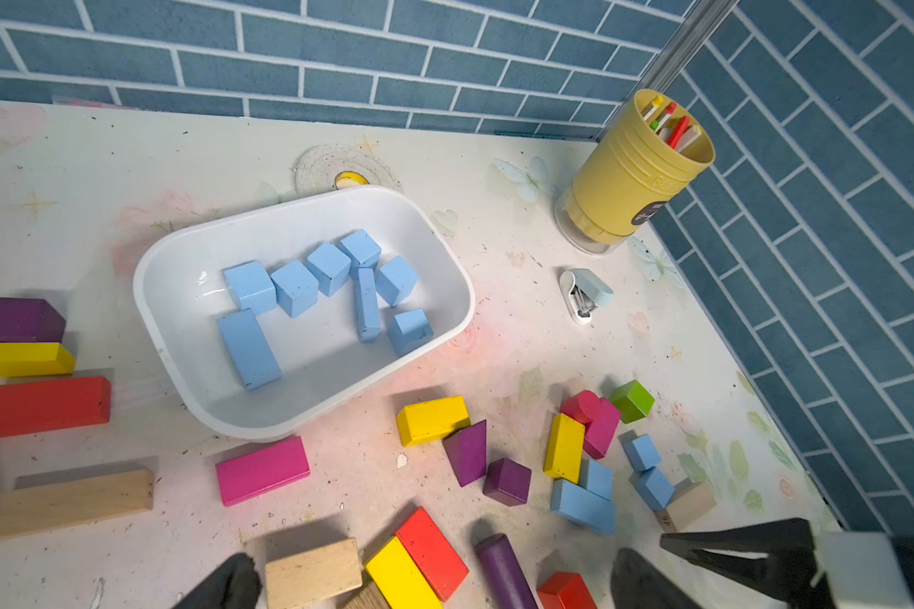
planar gripper move to the yellow block near <409, 595>	16 mm left, then 180 mm down
approach-axis distance from the jaw tips to the blue block near <257, 367>	193 mm
fingertip-to-white tray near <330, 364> distance	253 mm
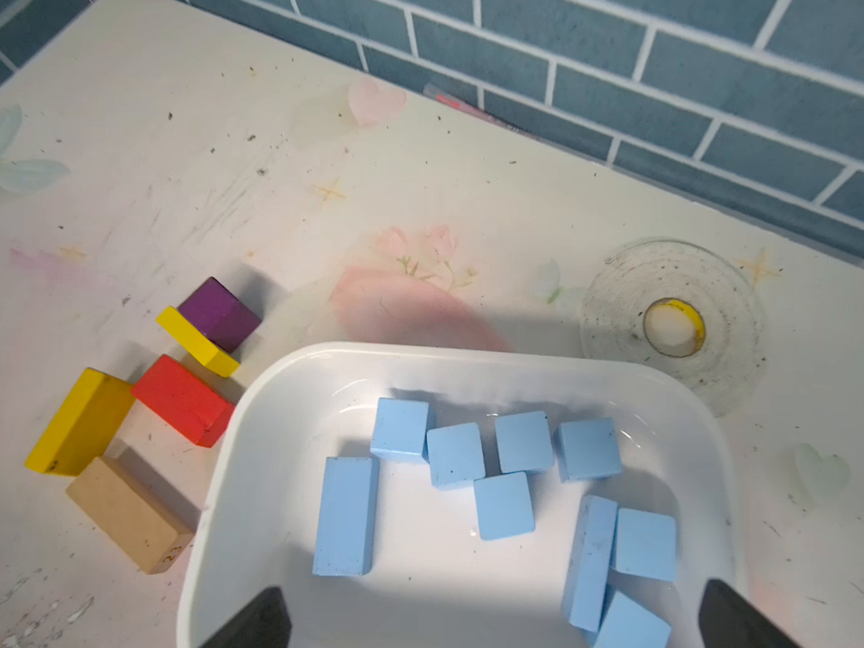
planar gripper move to the tray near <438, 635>	27 mm left, then 141 mm down
approach-axis distance from the jaw tips to the blue cube near <352, 474>	128 mm
fingertip-to-yellow rectangular brick near <97, 404> distance	287 mm
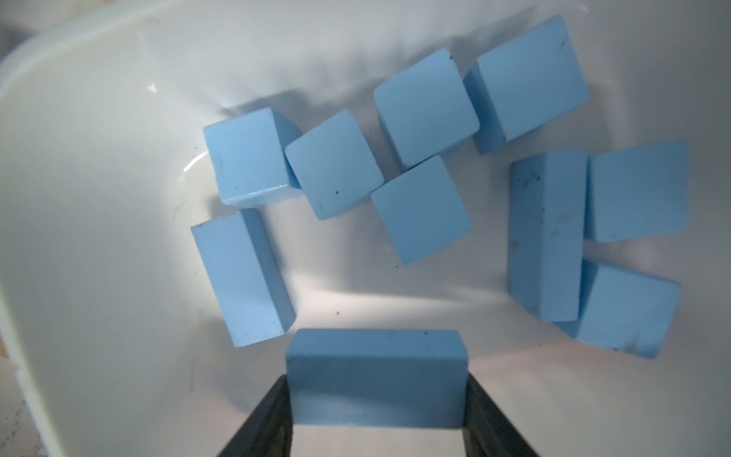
planar gripper move to the blue brick near <364, 378>	2 mm left, then 12 mm up
approach-axis distance from the jaw tips to the white plastic tray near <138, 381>	8 mm
fingertip-to-blue cube near <427, 116> distance	94 mm
